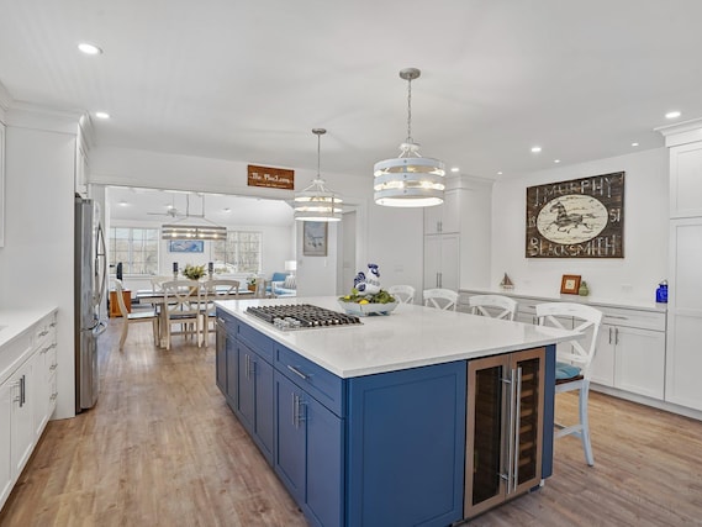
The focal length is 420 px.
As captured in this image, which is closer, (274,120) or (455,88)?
(455,88)

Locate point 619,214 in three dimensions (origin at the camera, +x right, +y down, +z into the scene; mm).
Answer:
(2855, -524, 4333)

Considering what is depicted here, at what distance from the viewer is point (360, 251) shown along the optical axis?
585cm

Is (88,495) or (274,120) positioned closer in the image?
(88,495)

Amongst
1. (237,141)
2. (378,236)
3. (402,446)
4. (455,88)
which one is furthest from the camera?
(378,236)

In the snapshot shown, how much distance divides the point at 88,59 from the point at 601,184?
4740 millimetres

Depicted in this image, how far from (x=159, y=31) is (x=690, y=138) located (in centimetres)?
397

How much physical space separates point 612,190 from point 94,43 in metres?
4.70

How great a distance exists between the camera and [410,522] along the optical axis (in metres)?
1.76

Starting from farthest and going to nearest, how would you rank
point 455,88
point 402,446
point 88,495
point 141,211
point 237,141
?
point 141,211
point 237,141
point 455,88
point 88,495
point 402,446

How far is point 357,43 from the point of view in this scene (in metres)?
2.19

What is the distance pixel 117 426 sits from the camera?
3.21 metres

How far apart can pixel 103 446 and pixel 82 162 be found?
238 centimetres

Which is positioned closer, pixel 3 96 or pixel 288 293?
pixel 3 96

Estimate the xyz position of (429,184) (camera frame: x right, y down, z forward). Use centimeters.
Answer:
(45, -45, 234)

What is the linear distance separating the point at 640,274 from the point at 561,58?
2.92 m

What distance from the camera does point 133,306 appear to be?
8.16 m

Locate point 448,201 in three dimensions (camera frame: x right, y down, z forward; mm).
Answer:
(1359, -858, 5752)

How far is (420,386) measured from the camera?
1.77m

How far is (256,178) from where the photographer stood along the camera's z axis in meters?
5.02

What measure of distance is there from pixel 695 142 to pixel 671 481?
265 centimetres

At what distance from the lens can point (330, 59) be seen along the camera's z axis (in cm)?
237

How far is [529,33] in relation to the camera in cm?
205
